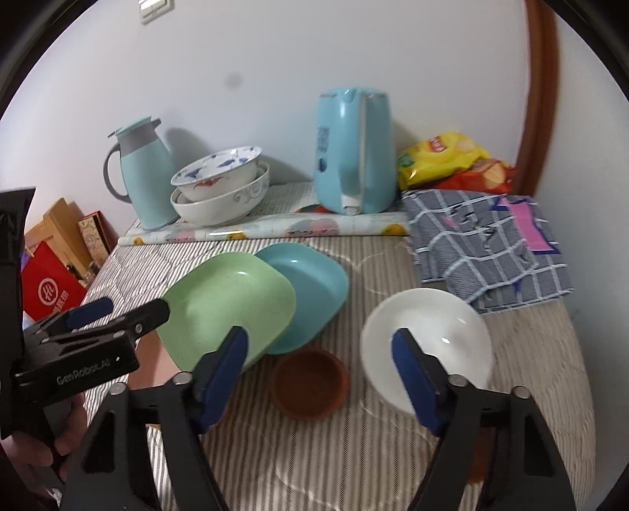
How far would I have to move to get from the small brown bowl at (311, 381) to the white bowl at (429, 342) in a straight line?
A. 5.9 cm
B. 12.2 cm
-> B.
I'd like to know the distance between the point at (301, 386) and the checked cloth at (488, 244).
A. 112.0 cm
B. 57.8 cm
C. 217.2 cm
D. 29.8 cm
-> D.
What's the as-the-crow-flies distance from the point at (372, 439) to the point at (202, 206)?
A. 37.7 cm
B. 18.8 cm
C. 75.7 cm
D. 9.3 cm
-> A.
Which would the camera see as farther away: the point at (202, 206) or the point at (207, 439)?
A. the point at (207, 439)
B. the point at (202, 206)
-> B.
Find the depth of the white bowl at (429, 342).
A. 12.7 cm
B. 21.6 cm
-> B.
